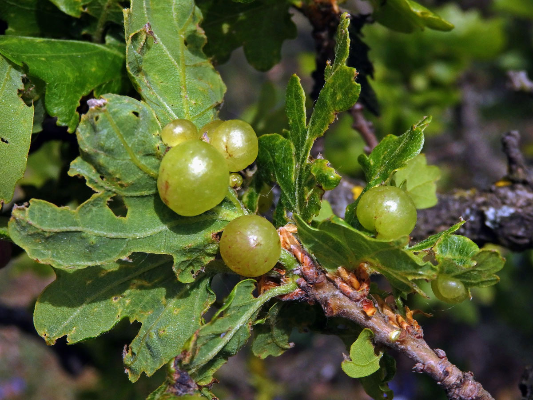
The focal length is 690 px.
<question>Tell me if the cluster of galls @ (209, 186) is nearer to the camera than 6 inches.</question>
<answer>yep</answer>
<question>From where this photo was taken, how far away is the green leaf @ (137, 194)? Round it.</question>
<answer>4 inches</answer>
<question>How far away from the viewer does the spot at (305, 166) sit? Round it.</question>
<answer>4 inches</answer>
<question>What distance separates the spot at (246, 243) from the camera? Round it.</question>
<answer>4 inches</answer>
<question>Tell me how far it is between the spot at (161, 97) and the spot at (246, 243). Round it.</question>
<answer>1 inch</answer>
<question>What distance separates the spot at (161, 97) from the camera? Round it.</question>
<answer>4 inches</answer>
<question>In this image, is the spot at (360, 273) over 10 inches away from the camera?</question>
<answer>nope</answer>
